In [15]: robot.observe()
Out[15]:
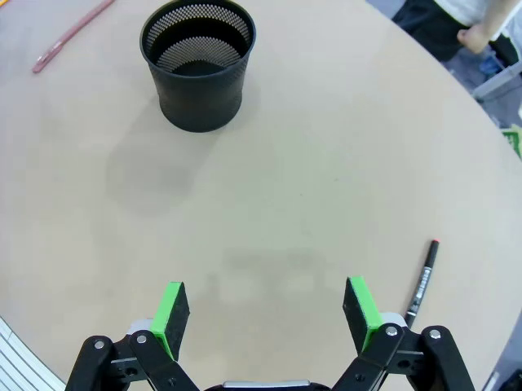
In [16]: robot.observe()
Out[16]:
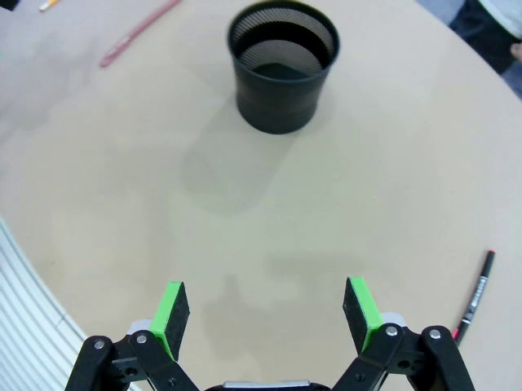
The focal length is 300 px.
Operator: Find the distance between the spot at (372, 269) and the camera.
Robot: approx. 26.5cm
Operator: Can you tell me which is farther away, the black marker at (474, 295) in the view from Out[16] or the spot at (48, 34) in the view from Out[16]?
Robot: the spot at (48, 34) in the view from Out[16]
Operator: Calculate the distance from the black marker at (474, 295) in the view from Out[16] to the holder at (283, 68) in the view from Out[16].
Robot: approx. 32.2cm
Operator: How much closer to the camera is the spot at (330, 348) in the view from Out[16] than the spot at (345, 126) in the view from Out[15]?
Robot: 4.3cm
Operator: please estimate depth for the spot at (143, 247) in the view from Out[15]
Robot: approx. 24.9cm
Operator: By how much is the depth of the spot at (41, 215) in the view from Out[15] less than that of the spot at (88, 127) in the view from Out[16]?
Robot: 4.7cm
